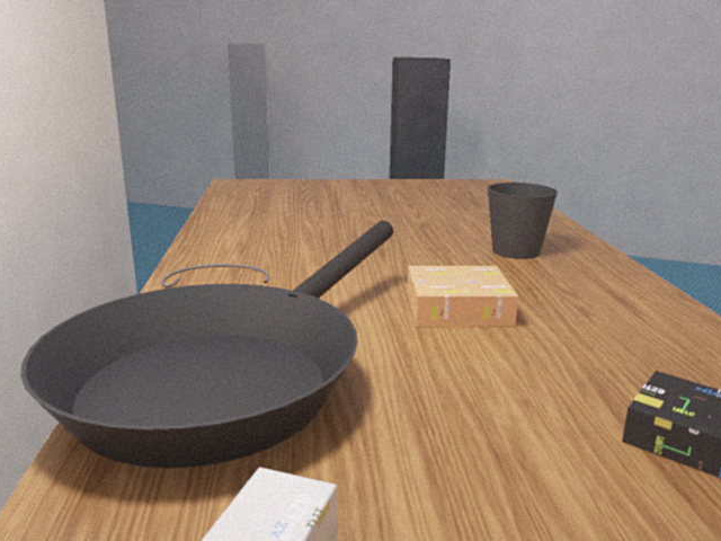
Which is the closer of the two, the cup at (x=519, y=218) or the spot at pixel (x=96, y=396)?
spot at pixel (x=96, y=396)
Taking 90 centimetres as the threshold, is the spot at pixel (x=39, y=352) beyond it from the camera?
no
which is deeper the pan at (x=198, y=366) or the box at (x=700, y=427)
pan
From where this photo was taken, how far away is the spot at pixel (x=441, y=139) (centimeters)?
191.2
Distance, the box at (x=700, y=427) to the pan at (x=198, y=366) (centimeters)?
37.7
